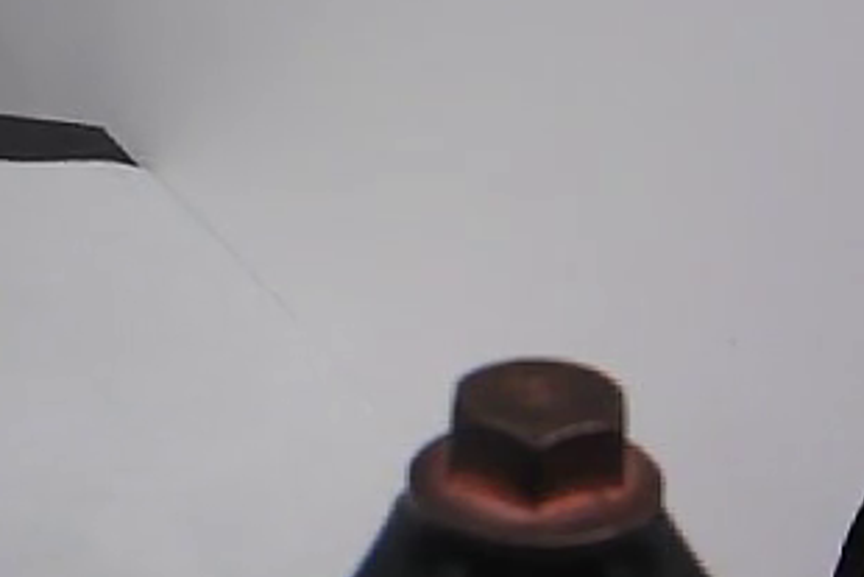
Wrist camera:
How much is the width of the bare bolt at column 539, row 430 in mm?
About 13 millimeters.
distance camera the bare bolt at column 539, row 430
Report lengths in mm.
About 98 millimeters.
